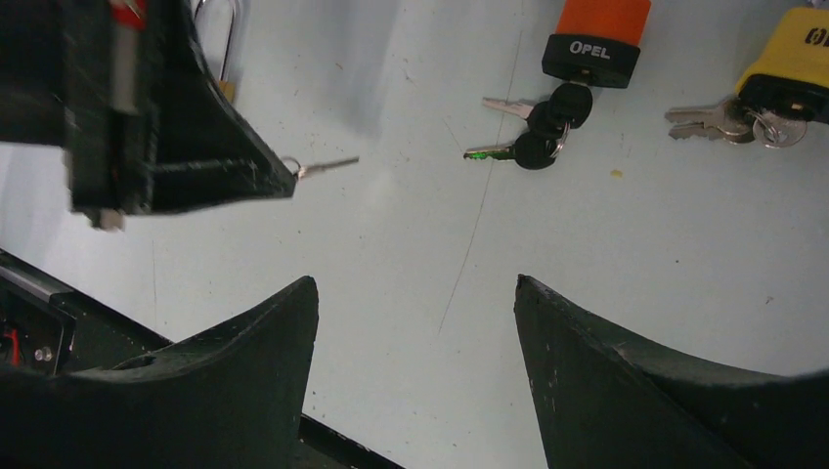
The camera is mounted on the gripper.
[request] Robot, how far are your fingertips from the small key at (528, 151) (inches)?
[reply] 5.0
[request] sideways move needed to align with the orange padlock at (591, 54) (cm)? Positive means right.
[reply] 8.8
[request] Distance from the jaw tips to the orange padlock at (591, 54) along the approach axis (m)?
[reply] 0.123
